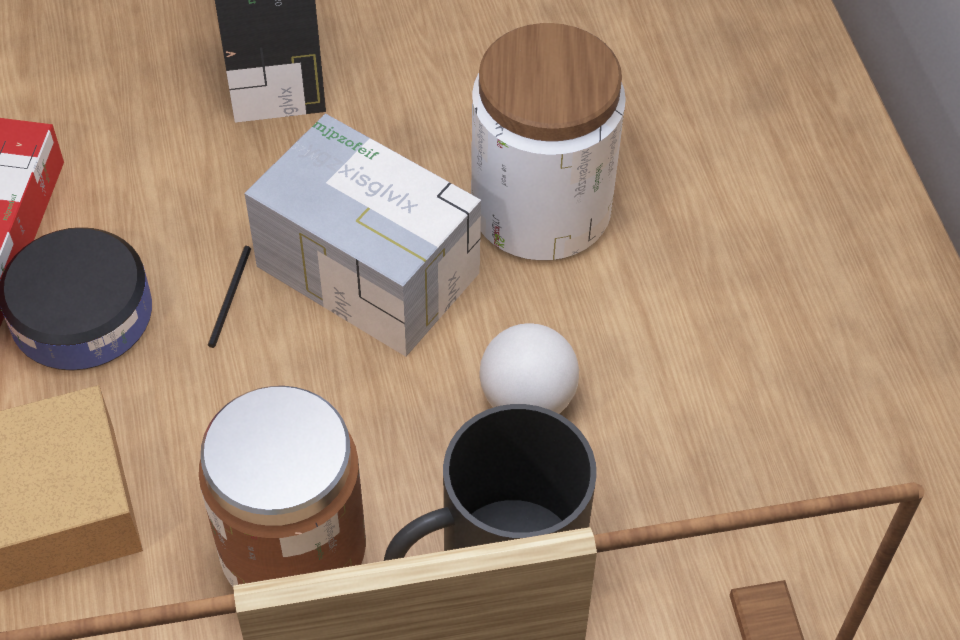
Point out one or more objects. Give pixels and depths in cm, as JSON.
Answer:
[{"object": "ball", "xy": [529, 368], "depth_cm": 90.0}, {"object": "can", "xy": [76, 298], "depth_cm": 94.6}]

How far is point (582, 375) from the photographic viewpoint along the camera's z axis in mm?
961

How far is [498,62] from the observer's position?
932 millimetres

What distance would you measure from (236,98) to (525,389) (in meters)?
0.297

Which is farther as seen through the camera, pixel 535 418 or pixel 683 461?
pixel 683 461

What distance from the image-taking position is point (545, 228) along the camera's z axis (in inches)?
38.42

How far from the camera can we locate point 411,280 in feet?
2.999

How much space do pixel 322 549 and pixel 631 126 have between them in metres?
0.392

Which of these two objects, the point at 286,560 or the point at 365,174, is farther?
the point at 365,174

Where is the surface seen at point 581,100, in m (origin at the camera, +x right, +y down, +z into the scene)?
(0.057, -0.123, 0.916)

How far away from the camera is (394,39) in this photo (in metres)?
1.115

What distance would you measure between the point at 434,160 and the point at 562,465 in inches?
10.86

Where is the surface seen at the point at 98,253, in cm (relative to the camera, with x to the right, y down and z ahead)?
(-22.6, -3.9, 96.4)

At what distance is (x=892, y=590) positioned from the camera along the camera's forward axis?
0.885 metres

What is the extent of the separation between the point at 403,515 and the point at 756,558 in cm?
19.6

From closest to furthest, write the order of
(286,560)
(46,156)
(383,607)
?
1. (383,607)
2. (286,560)
3. (46,156)

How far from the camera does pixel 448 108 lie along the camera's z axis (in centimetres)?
108.0

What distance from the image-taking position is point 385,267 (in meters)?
0.914
